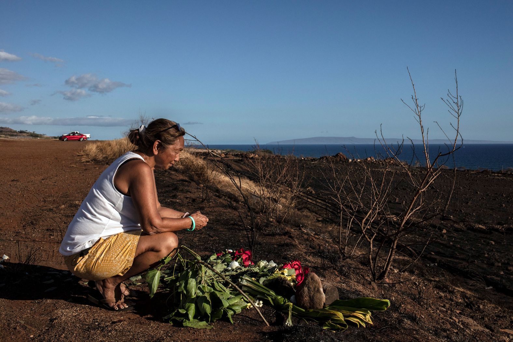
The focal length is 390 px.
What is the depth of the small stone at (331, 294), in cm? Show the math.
Opposite edges: (323, 281), (327, 305)
True size ~ 17.5 cm
Size in pixels = sqrt((327 - 323)**2 + (305 - 281)**2) = 24 px
Depth = focal length * true size / size in pixels = 390 * 17.5 / 24 = 284.4 cm
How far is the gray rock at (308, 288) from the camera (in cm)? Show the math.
Opposite edges: (311, 272), (311, 308)
True size ~ 25.2 cm
Size in pixels = 308 - 272 = 36 px
Depth = focal length * true size / size in pixels = 390 * 25.2 / 36 = 273.0 cm
